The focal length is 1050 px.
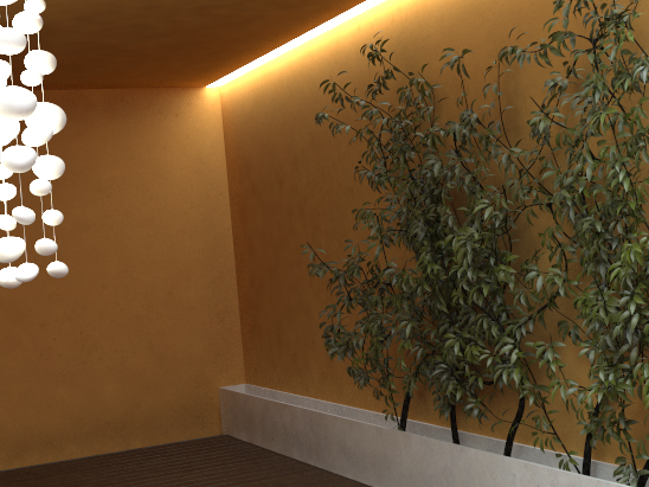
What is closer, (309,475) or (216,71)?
(309,475)

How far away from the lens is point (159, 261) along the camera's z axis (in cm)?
883

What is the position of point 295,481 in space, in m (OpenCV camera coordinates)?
(-0.19, 1.55, 6.92)

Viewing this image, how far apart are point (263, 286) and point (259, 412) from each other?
1.04 meters

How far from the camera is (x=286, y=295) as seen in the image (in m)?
8.20

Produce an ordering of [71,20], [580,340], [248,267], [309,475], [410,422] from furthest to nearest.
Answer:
1. [248,267]
2. [309,475]
3. [410,422]
4. [71,20]
5. [580,340]

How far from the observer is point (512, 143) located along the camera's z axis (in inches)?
214

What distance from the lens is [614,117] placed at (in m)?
4.39

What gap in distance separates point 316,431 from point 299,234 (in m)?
1.50

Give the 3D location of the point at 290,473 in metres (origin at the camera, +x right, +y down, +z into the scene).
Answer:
(-0.23, 1.56, 7.18)

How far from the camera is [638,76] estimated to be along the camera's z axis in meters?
4.36

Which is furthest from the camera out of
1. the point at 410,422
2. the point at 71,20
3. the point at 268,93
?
the point at 268,93

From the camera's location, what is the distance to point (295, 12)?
6.55 m

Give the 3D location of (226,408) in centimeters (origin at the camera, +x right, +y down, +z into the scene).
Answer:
(-83, 139, 888)

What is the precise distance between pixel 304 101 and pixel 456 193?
2.03 meters

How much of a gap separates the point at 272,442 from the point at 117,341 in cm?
162

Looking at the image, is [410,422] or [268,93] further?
[268,93]

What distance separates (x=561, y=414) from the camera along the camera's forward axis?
17.3ft

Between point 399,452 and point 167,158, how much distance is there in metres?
3.74

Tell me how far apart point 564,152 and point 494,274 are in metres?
0.67

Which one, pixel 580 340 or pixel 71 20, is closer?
pixel 580 340

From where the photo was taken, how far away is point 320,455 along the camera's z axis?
7266mm

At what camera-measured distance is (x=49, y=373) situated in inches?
331
